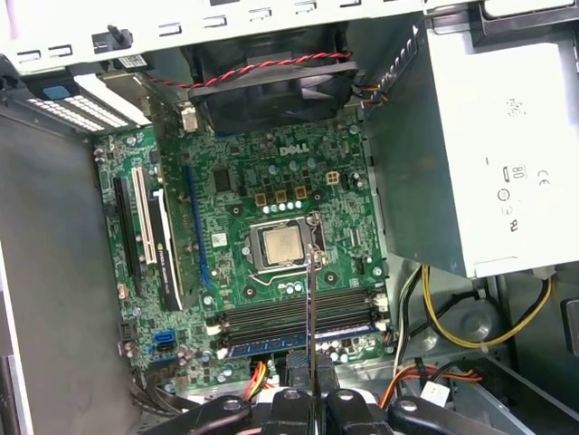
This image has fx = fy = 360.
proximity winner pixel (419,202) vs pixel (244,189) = pixel (419,202)
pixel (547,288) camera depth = 26.3 centimetres
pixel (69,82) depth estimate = 19.7 centimetres
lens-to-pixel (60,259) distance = 26.0 centimetres
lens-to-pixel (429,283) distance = 30.9 centimetres
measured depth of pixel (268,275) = 32.8 centimetres
